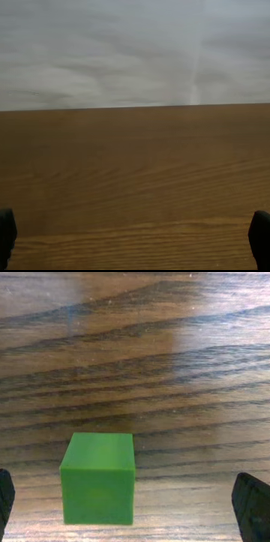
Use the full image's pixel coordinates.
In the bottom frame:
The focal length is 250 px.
shift to point the gripper at the green cube near (98, 478): left by 0.8 cm, then up by 1.3 cm
